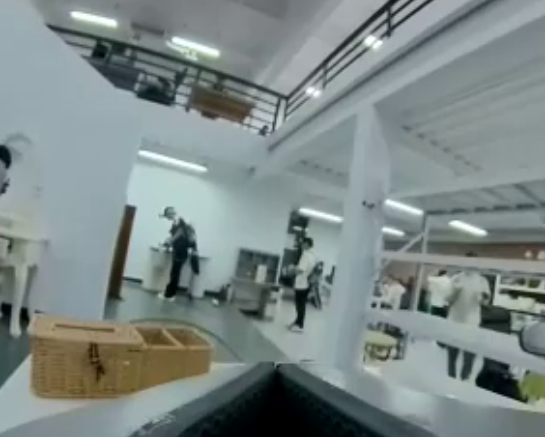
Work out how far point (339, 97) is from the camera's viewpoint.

2.81 metres.

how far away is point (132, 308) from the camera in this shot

It's roughly 3.27 metres from the lens.

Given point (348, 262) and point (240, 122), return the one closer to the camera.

It's point (348, 262).

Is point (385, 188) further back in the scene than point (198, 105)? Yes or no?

no

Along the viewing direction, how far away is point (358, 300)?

Depth: 2.08 metres.

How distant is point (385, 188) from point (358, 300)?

I get 0.90 metres.

